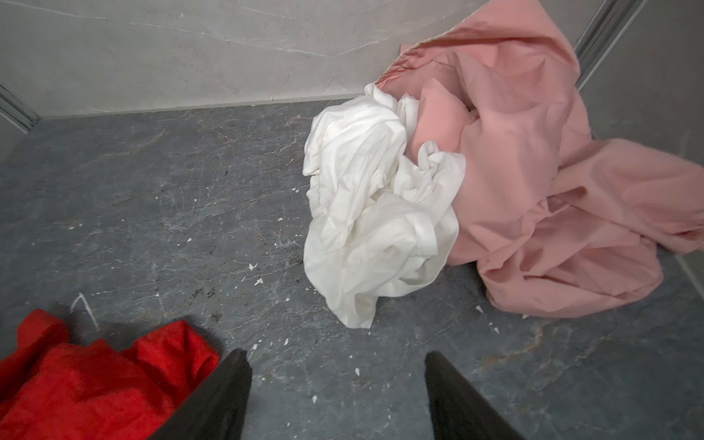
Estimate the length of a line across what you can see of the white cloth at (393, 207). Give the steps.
Physical size ≈ 18.2 cm
Endpoints: (309, 201), (454, 213)
Size in the image = √((454 - 309)² + (213 - 201)²) = 145 px
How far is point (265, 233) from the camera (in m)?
0.358
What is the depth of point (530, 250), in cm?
26.6
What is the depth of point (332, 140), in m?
0.336
